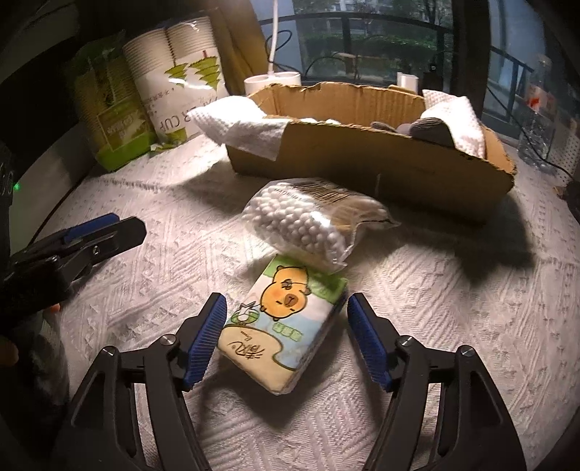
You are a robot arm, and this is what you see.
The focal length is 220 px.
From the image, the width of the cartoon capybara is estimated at 0.021 metres.
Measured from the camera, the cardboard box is 0.144 metres away.
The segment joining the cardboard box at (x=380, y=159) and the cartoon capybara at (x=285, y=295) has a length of 0.113 metres.
